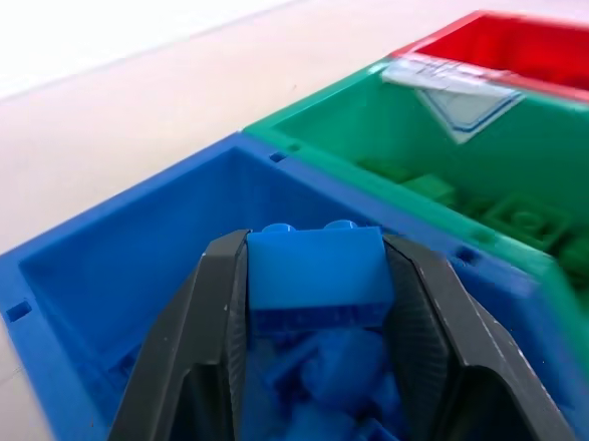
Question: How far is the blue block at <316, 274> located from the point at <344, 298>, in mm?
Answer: 8

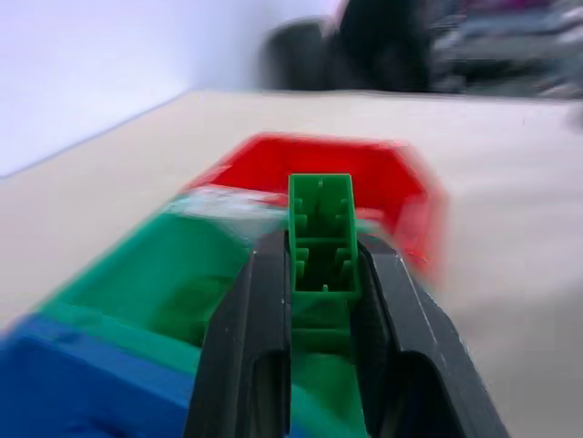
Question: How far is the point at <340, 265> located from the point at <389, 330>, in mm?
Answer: 24

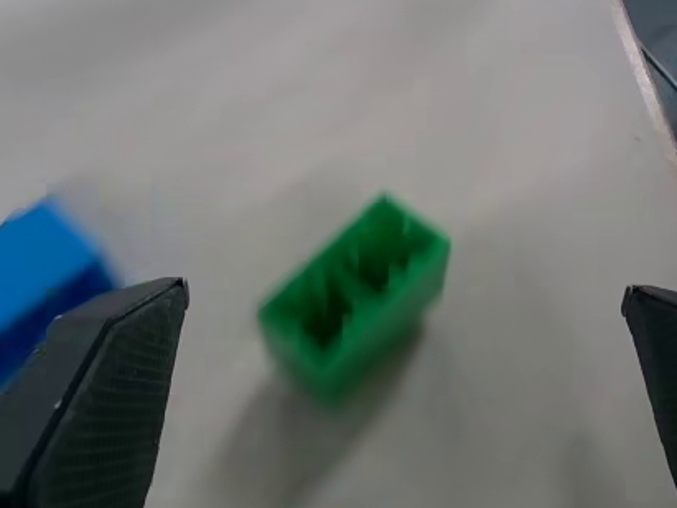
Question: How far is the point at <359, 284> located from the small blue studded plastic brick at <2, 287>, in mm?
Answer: 65

